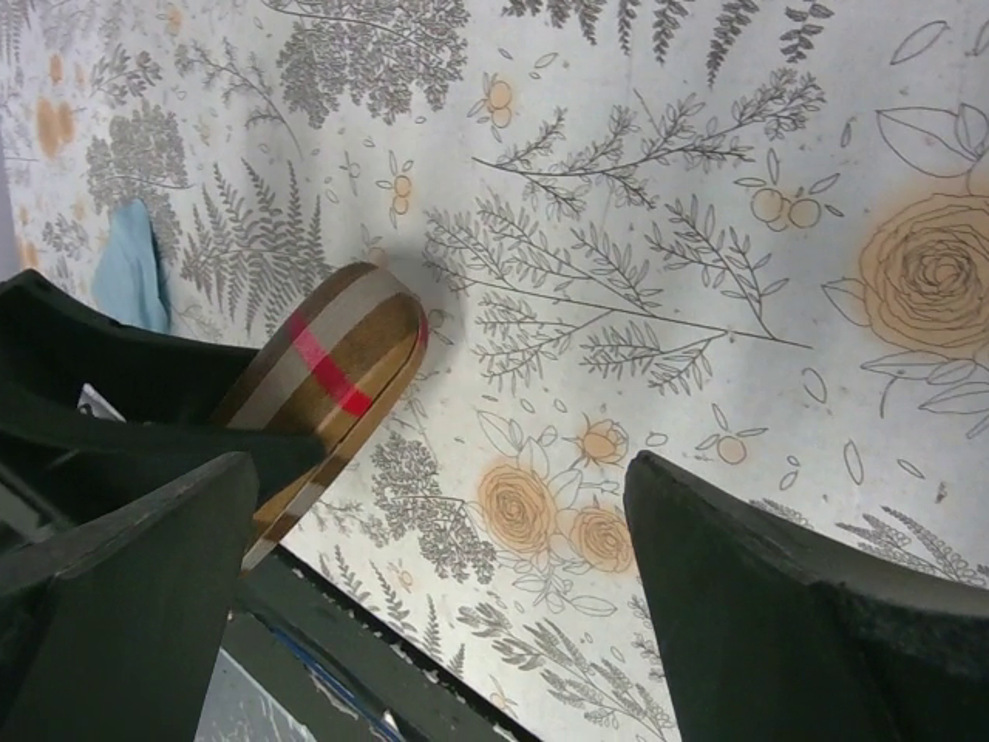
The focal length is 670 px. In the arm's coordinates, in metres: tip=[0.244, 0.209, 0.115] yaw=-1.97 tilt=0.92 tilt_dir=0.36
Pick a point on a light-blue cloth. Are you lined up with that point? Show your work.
Light-blue cloth: pixel (127, 285)
Spot straight below the gripper: (659, 369)
Error right in the image ~ -0.409 m
Error up in the image ~ -0.001 m
Image right, in the arm's axes = (cos(yaw), sin(yaw)) = (cos(-1.97), sin(-1.97)) = (-0.389, -0.921)
Image up, in the arm's axes = (-sin(yaw), cos(yaw)) = (0.921, -0.389)
Move = error right * image right + error up * image up = -0.409 * (-0.389, -0.921) + (-0.001) * (0.921, -0.389) = (0.158, 0.377) m
Goal = tip + move = (0.244, 0.209) + (0.158, 0.377) = (0.402, 0.586) m
Length of the move = sqrt(0.158**2 + 0.377**2) = 0.409 m
Lined up (within 0.02 m)? 0.409 >= 0.02, so no
